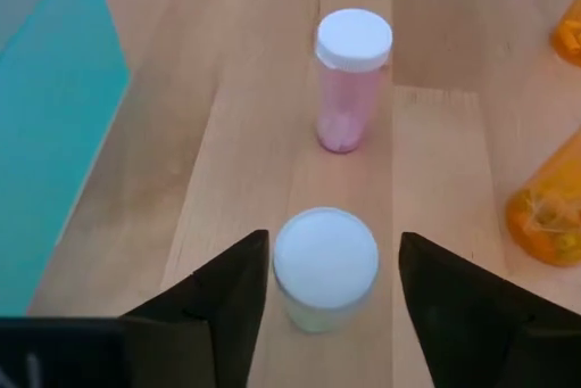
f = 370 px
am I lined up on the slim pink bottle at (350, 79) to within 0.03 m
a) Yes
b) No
b)
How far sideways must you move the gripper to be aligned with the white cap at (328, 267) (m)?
left 0.004 m
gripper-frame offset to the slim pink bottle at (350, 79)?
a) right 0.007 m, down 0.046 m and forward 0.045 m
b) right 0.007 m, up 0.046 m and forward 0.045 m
b)
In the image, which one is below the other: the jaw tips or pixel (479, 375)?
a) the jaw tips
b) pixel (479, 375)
b)
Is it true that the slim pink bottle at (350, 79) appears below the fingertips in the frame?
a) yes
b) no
b)
